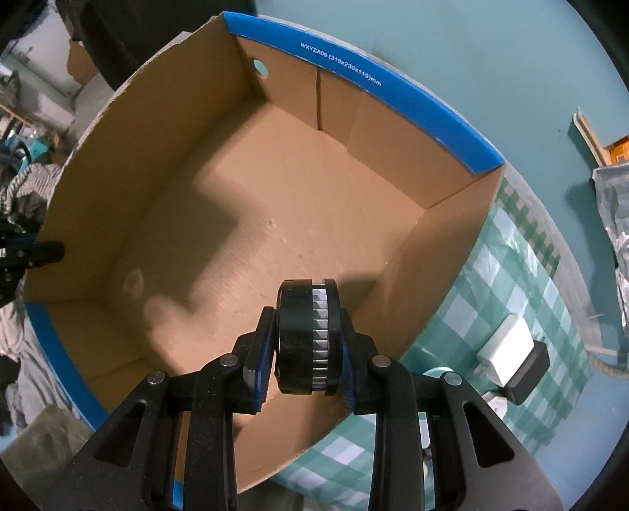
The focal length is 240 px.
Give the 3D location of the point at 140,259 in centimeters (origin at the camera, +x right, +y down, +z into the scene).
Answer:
(-16.9, 0.5, 20.8)

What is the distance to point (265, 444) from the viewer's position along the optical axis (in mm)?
119

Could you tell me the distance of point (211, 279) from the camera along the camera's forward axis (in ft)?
0.67

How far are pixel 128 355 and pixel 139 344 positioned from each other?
0.065 ft

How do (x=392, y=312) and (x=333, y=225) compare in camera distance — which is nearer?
(x=392, y=312)

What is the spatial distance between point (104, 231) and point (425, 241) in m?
0.27

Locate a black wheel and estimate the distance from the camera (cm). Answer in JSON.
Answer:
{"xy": [307, 338], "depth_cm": 9.2}

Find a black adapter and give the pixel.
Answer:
[531,374]

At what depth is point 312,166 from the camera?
209 mm

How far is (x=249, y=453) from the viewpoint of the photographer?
0.12m

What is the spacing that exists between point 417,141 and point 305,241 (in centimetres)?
11.9

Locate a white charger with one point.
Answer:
(505,350)

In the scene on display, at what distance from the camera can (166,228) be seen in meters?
0.21

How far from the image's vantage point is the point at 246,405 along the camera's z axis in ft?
0.21

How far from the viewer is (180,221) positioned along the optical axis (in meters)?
0.21

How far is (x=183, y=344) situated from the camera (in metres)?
0.20

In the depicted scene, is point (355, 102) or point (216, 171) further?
point (216, 171)

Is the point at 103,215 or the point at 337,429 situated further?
the point at 337,429

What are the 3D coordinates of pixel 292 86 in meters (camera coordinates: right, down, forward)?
(-0.010, -0.140, 0.168)

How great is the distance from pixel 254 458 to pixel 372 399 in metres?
0.11
